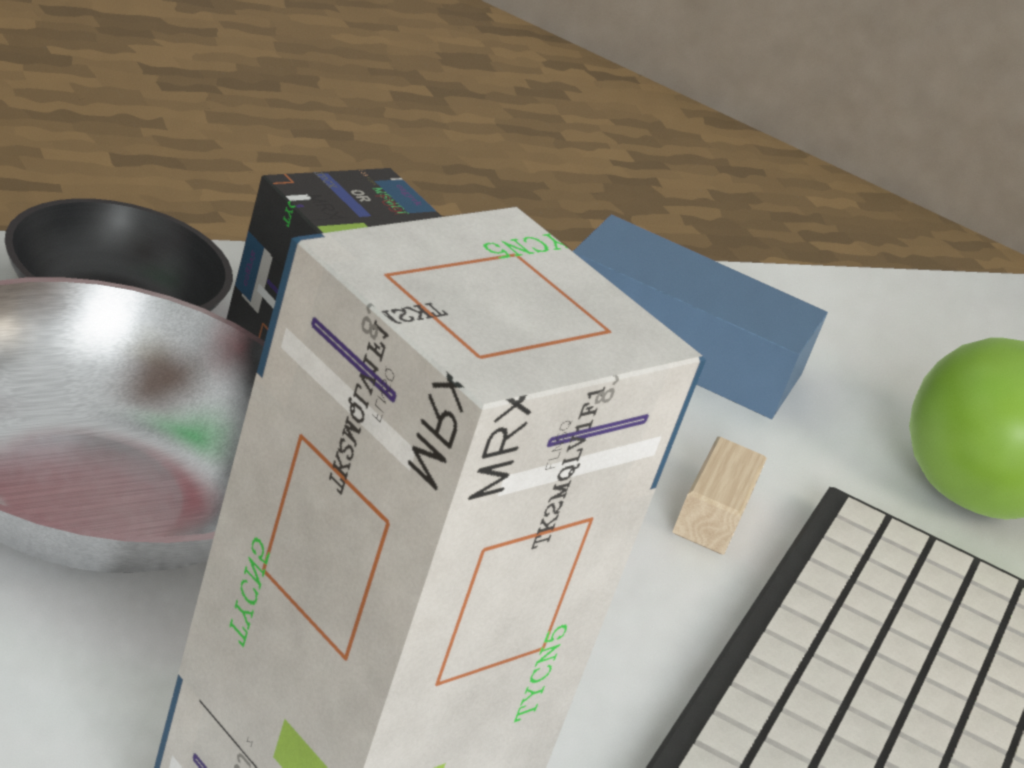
The point at (279, 470) and the bowl at pixel (118, 249) differ in depth, and the closer of them is the point at (279, 470).
Between the block at pixel (719, 495) and the point at (239, 224), the one that lies farther from the camera is the point at (239, 224).
The block at pixel (719, 495) and the point at (726, 335) sit about 0.12 metres from each other.
The depth at the point at (171, 206) is 2.52 metres.
The point at (873, 135) appears at a camera distance of 3.20 metres.
Of the pair the point at (174, 36) and the point at (726, 335), the one farther out is the point at (174, 36).
Measured from the camera, the point at (434, 29) is 3.25 metres away.
